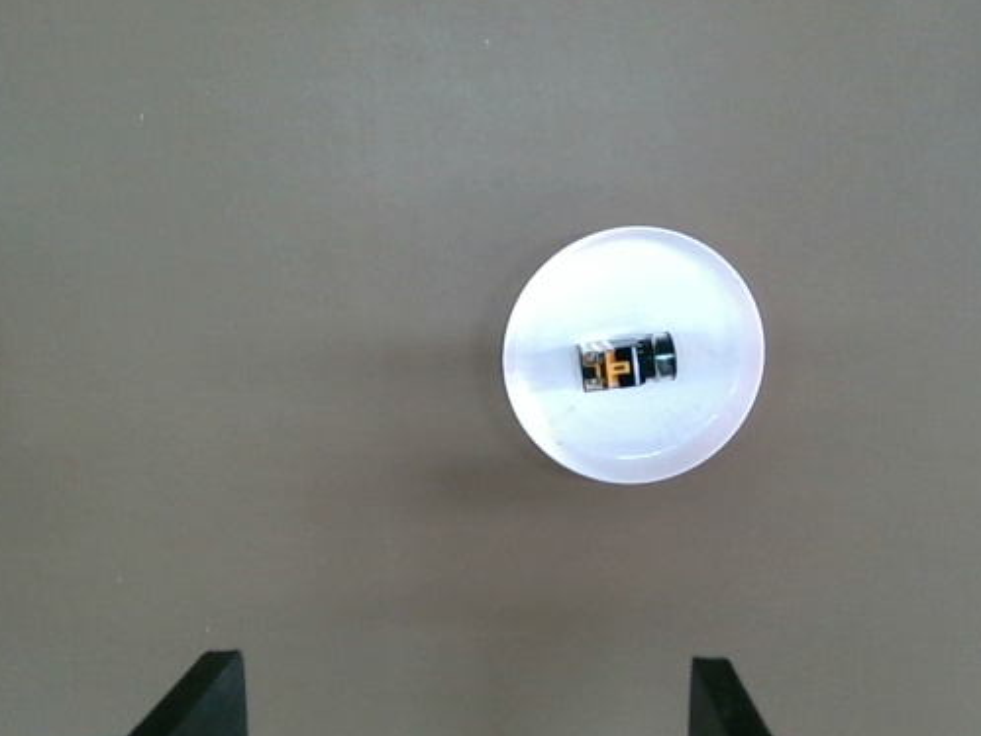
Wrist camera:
(1) fingers to the white plate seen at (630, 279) how far
Solution: ~414 millimetres
